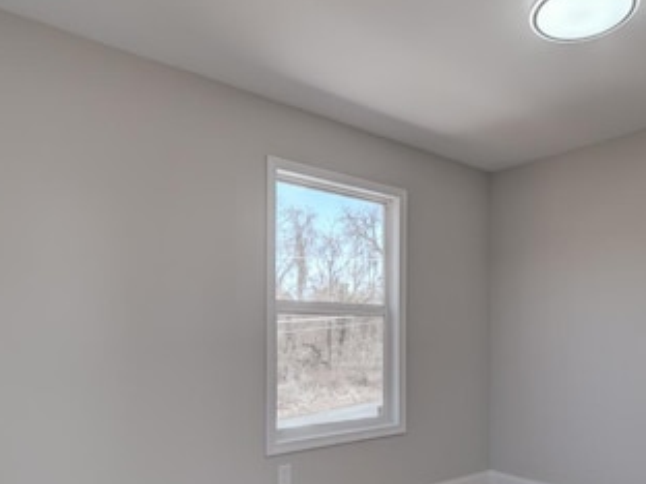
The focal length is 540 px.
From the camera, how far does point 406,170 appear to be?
3872mm

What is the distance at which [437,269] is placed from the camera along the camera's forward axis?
3933 mm

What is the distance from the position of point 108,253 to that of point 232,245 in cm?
61

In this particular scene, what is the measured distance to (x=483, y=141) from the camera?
372 centimetres

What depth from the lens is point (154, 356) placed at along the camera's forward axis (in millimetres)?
2708

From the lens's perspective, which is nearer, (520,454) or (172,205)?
(172,205)

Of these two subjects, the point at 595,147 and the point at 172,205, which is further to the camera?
the point at 595,147

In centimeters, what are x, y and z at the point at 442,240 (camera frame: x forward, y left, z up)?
(399, -92, -2)

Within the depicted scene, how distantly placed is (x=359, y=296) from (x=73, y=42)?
6.47 ft

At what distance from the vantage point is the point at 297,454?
9.95 feet

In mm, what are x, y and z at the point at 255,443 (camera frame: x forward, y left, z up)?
(2906, 359, -1137)

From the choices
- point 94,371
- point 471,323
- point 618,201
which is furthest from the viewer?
point 471,323

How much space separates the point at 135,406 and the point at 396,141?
237cm

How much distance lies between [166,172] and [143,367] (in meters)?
0.96

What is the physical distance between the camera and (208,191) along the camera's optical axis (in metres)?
3.00

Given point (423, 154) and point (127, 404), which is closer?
point (127, 404)

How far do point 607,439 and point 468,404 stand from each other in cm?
106

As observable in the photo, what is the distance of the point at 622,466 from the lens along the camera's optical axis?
3.06 m

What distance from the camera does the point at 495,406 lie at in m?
3.98

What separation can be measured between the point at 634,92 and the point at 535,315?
1655mm

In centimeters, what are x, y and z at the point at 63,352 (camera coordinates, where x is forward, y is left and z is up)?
(249, 111, -52)

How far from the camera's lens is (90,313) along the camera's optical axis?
259 centimetres

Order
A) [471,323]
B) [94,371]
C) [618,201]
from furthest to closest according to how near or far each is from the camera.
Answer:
[471,323], [618,201], [94,371]
